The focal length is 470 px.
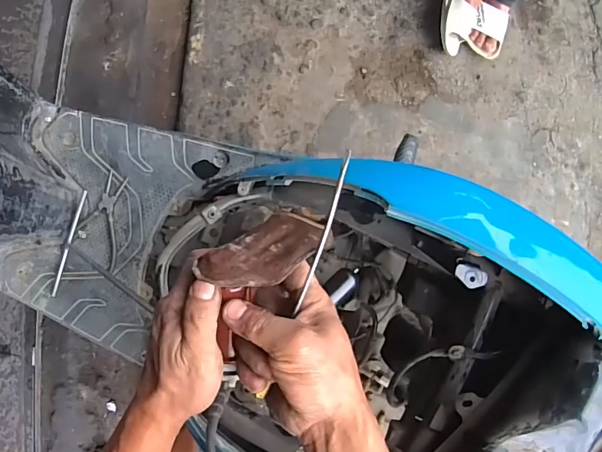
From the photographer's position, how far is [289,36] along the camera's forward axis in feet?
3.345

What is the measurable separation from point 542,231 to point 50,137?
75.1cm

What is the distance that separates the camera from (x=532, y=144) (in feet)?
3.549

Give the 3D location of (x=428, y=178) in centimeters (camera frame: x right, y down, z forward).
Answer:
(13.2, -5.0, 47.1)

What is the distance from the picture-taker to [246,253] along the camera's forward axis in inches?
12.89

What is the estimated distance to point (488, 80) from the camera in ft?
3.492

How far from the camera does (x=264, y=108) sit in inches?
40.25

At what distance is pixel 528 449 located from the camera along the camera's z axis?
39.2 cm

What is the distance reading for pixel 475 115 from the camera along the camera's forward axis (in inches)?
41.84

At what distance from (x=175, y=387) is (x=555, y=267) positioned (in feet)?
1.186

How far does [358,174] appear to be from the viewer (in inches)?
18.90

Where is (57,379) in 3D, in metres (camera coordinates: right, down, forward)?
(-0.578, 0.367, 0.983)

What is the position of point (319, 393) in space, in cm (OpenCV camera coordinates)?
(1.5, 10.8, 29.6)

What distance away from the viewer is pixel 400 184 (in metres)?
0.467
